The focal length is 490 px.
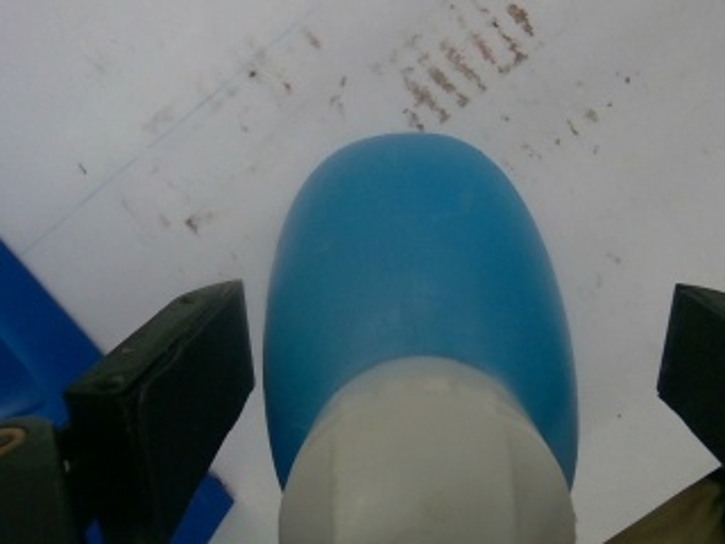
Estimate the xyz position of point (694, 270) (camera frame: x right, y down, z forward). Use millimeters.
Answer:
(161, -1, 224)

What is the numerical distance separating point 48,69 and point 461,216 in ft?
0.801

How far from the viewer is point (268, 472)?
258 millimetres

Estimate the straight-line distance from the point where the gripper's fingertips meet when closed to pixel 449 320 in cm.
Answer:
4.3

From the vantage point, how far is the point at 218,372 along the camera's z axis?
89 mm

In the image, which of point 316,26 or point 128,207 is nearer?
point 316,26

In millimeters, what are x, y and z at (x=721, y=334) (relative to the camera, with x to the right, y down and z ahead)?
(58, 10, 74)

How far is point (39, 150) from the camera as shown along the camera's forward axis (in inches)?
9.71

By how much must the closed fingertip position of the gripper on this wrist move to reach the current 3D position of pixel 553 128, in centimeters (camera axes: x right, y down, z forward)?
(6.9, -7.4, 11.0)

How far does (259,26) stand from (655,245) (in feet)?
0.699

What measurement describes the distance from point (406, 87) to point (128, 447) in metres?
0.200

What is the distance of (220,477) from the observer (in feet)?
0.856

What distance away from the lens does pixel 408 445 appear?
0.169 ft

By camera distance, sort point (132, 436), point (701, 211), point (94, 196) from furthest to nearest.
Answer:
1. point (94, 196)
2. point (701, 211)
3. point (132, 436)

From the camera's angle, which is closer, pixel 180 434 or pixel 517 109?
pixel 180 434

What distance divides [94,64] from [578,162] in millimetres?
232

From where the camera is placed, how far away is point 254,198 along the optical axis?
0.239 metres

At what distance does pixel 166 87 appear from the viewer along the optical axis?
0.776ft

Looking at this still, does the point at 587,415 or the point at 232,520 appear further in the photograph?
the point at 232,520

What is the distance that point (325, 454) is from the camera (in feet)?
0.149

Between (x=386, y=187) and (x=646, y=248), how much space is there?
0.195m

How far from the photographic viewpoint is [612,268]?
8.96 inches

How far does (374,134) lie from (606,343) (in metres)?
0.152

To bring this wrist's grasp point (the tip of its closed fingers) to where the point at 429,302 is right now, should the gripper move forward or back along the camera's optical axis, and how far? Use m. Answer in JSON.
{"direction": "back", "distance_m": 0.042}

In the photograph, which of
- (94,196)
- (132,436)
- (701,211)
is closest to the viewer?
(132,436)

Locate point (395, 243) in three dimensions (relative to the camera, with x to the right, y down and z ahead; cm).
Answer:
(0.5, -0.4, 7.5)

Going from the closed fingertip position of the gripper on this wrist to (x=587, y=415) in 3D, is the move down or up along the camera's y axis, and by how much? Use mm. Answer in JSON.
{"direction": "down", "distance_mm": 66}
